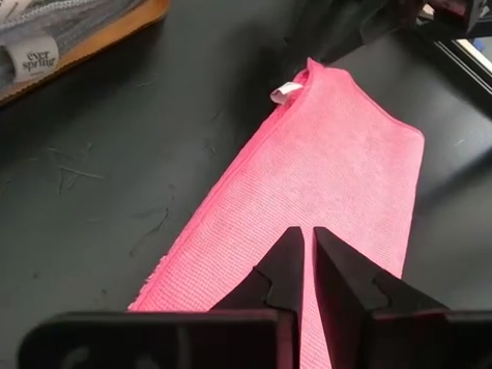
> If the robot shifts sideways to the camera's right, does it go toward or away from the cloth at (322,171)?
Toward
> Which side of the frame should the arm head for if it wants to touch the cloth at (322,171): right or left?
Right
